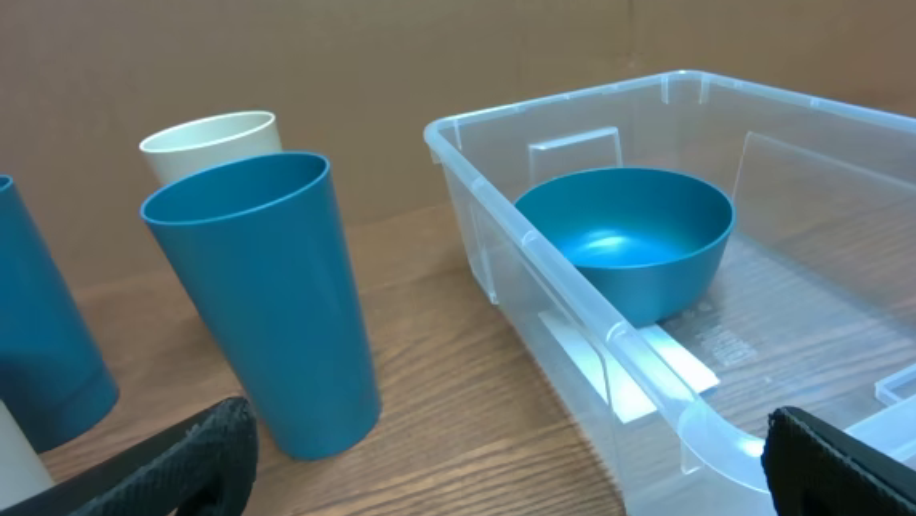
> Which way, left or right, is the correct direction to pan the camera to centre the blue bowl at <634, 221>?
right
> Hooking the dark blue tall cup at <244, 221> and towing it leftward across the picture would take it which way, toward the centre or away from the centre?
away from the centre
> Which vertical edge of the frame is the closest one to the container at <855, 318>, right or left?
right
> Compared with the spot now at the image centre, does the blue bowl at <634, 221> slip out of the picture later or earlier when the camera turns left?
earlier
